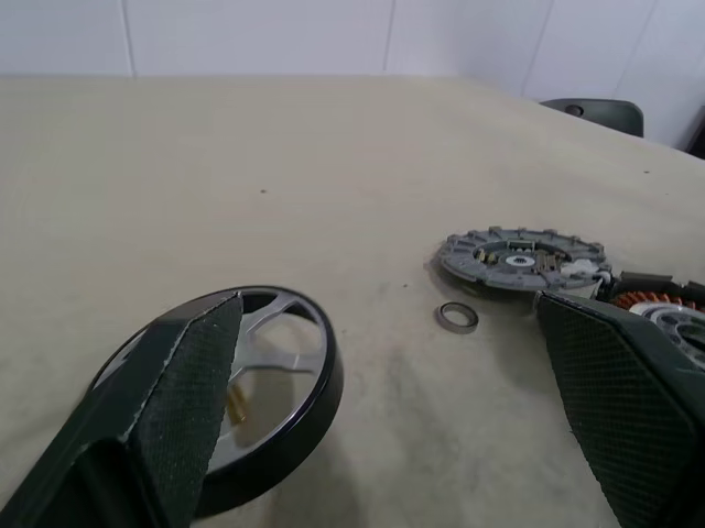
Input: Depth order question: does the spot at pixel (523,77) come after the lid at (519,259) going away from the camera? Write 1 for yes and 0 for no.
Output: 1
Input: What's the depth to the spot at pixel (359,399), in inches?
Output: 6.4in
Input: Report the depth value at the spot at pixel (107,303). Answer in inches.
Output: 7.6in
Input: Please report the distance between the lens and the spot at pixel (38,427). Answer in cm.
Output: 13.9cm
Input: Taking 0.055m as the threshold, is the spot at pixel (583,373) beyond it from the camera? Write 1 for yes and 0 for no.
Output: 1
